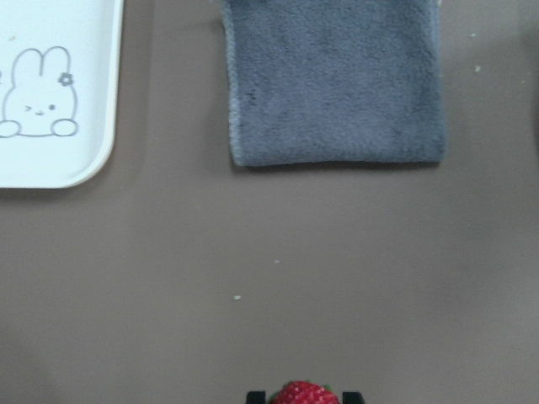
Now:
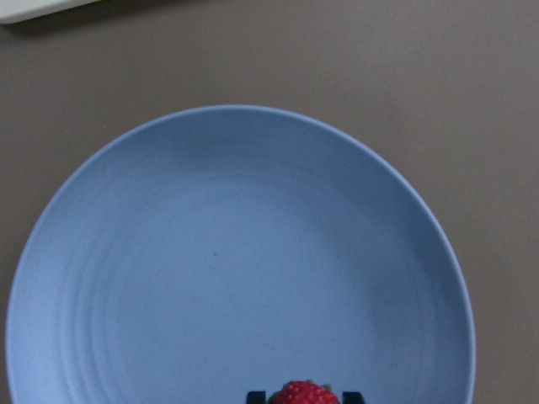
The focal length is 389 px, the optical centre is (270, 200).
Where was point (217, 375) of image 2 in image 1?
out of view
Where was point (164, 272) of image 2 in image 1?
out of view
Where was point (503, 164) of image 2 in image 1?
out of view
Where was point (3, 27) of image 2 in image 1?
out of view
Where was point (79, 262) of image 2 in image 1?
out of view
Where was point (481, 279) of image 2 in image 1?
out of view
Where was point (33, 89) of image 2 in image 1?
out of view
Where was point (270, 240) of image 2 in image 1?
out of view
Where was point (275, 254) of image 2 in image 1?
out of view
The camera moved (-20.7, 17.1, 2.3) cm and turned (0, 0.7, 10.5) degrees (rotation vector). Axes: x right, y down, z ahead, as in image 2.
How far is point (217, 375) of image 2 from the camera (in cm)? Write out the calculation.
In image 1: out of view, so can't triangulate
Depth ≈ 20.8 cm
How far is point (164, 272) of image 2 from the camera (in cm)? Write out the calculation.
In image 1: out of view, so can't triangulate
Depth ≈ 21.8 cm
